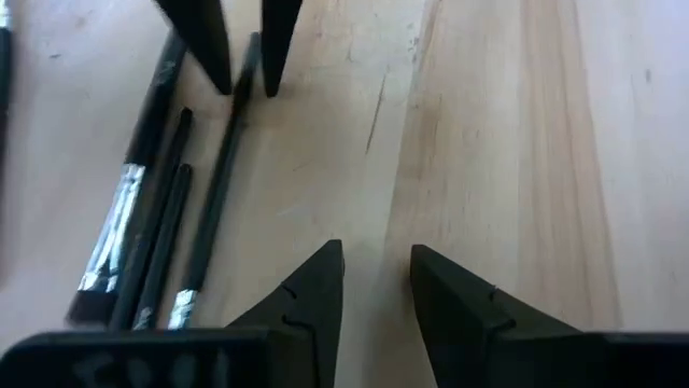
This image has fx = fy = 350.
[request] Estimate the real-world distance between the spot at pixel x=560, y=136 and the spot at pixel x=415, y=16. (in millimeters) Roughly is fine.
[reply] Somewhere around 80 mm.
[request] Not the pixel distance, the real one: how far is the spot at pixel x=155, y=116 from the spot at pixel x=616, y=349? (in millimeters) Roughly is fine.
[reply] Roughly 139 mm.
[request] Calculate the distance from the spot at pixel x=140, y=121 to the spot at pixel x=268, y=144. (in millimeters) Roughly is fine.
[reply] 46 mm
[request] What's the camera-distance offset of the spot at pixel x=415, y=16 beyond the spot at pixel x=155, y=116? (in millimeters) Roughly is fine.
[reply] That's about 30 mm.
[request] What distance is the spot at pixel x=377, y=35 from the camera at? (in millimeters) Roughly is fine.
[reply] The depth is 149 mm.
[request] Report the depth value at the spot at pixel x=268, y=144. (in millimeters) Roughly is fine.
[reply] 126 mm or so.
[request] Which one is closer up, the spot at pixel x=560, y=136 or the spot at pixel x=616, y=349?
[reply] The spot at pixel x=616, y=349, by the look of it.
[request] What's the depth of the spot at pixel x=140, y=121 in this frame? (in millimeters) Roughly is fine.
[reply] It's roughly 124 mm from the lens.
